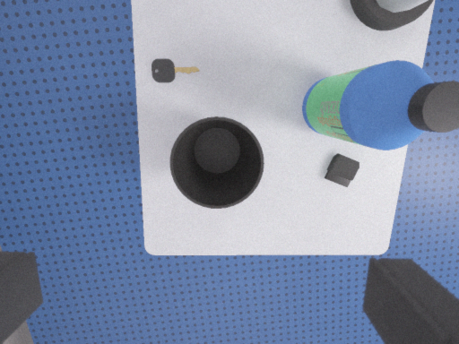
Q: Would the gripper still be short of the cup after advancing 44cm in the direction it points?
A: No
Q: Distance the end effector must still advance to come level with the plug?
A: Still 25.8cm.
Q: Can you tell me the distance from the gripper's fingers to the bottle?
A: The bottle is 17.7cm away.
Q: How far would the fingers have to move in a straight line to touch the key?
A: The key is 27.3cm away.
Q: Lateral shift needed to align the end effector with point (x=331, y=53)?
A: Something like 12.0cm to the right.
